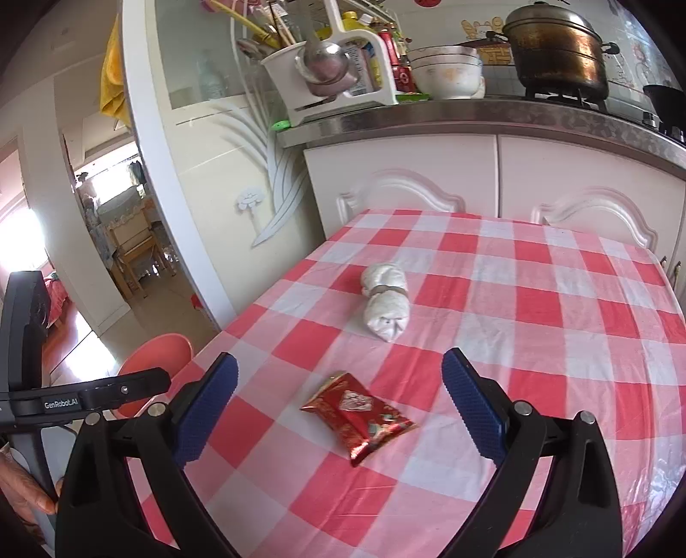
Give me the range from the camera to point (284, 79).
14.9 inches.
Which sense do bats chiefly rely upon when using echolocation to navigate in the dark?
Bats that echolocate rely chiefly upon their hearing.
Which one is deeper in the image, the red snack wrapper at pixel (358, 416) or the tabletop at pixel (536, 309)?
The tabletop.
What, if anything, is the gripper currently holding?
Nothing; the gripper is empty.
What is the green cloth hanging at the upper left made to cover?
The hanging cloth is yellow, not green.
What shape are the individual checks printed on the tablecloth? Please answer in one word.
Square
